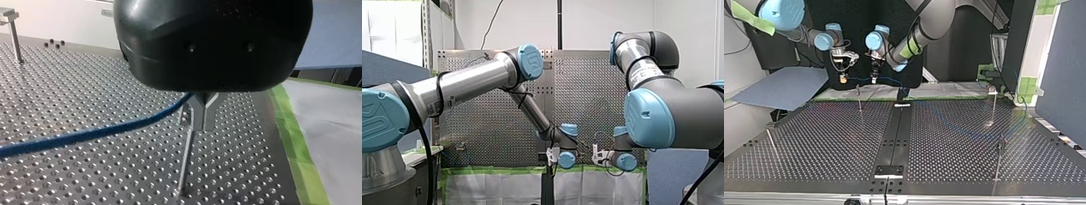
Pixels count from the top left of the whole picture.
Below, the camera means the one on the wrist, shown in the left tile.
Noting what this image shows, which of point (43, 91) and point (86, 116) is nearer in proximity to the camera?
point (86, 116)

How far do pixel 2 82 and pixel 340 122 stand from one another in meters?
0.669

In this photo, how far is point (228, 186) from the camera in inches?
13.84

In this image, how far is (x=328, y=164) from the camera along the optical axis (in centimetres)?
41.7

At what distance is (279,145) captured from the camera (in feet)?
1.434

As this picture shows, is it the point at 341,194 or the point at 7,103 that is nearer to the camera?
the point at 341,194

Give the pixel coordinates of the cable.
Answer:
(82,137)

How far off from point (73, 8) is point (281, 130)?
39.68 inches

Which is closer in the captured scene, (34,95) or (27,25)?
(34,95)

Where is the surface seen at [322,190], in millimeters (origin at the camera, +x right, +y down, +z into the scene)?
(195, 121, 361)

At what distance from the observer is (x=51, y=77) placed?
0.548 m

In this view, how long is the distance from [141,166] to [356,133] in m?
0.429

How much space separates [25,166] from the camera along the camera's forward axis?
1.106 feet

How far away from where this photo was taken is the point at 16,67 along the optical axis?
56.5 centimetres

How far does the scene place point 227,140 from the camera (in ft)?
1.416

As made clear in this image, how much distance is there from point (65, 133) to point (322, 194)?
1.227 ft

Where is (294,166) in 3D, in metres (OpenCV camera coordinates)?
(0.171, 0.097, 0.396)

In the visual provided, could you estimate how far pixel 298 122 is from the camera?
511 millimetres
